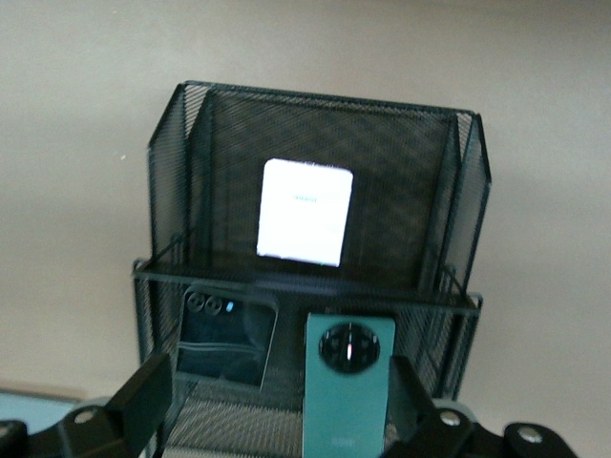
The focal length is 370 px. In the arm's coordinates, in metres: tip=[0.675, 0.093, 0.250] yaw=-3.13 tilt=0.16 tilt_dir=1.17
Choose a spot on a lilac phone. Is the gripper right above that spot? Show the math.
Lilac phone: pixel (304, 213)
Going straight down, the gripper lands at: (310, 225)
Error right in the picture ~ -0.007 m
Error up in the picture ~ 0.013 m
Picture right, in the arm's axes = (cos(yaw), sin(yaw)) = (cos(-3.13), sin(-3.13)) = (-1.000, -0.012)
Picture up, in the arm's axes = (-sin(yaw), cos(yaw)) = (0.012, -1.000)
Move = error right * picture right + error up * picture up = -0.007 * (-1.000, -0.012) + 0.013 * (0.012, -1.000) = (0.007, -0.013) m
Goal = tip + move = (0.675, 0.093) + (0.007, -0.013) = (0.682, 0.080) m
Length of the move = sqrt(0.007**2 + (-0.013)**2) = 0.015 m
Lined up (within 0.02 m)? 0.015 < 0.02, so yes
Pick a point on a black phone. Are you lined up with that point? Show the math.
Black phone: pixel (227, 334)
Going straight down, the gripper lands at: (310, 225)
Error right in the picture ~ -0.060 m
Error up in the picture ~ -0.056 m
Picture right, in the arm's axes = (cos(yaw), sin(yaw)) = (cos(-3.13), sin(-3.13)) = (-1.000, -0.012)
Picture up, in the arm's axes = (-sin(yaw), cos(yaw)) = (0.012, -1.000)
Move = error right * picture right + error up * picture up = -0.060 * (-1.000, -0.012) + (-0.056) * (0.012, -1.000) = (0.059, 0.057) m
Goal = tip + move = (0.675, 0.093) + (0.059, 0.057) = (0.734, 0.150) m
Length of the move = sqrt(0.059**2 + 0.057**2) = 0.082 m
Lined up (within 0.02 m)? 0.082 >= 0.02, so no
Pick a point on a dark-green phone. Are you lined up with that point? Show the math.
Dark-green phone: pixel (348, 396)
Going straight down, the gripper lands at: (310, 225)
Error right in the picture ~ 0.037 m
Error up in the picture ~ -0.108 m
Picture right, in the arm's axes = (cos(yaw), sin(yaw)) = (cos(-3.13), sin(-3.13)) = (-1.000, -0.012)
Picture up, in the arm's axes = (-sin(yaw), cos(yaw)) = (0.012, -1.000)
Move = error right * picture right + error up * picture up = 0.037 * (-1.000, -0.012) + (-0.108) * (0.012, -1.000) = (-0.038, 0.108) m
Goal = tip + move = (0.675, 0.093) + (-0.038, 0.108) = (0.637, 0.201) m
Length of the move = sqrt((-0.038)**2 + 0.108**2) = 0.114 m
Lined up (within 0.02 m)? 0.114 >= 0.02, so no
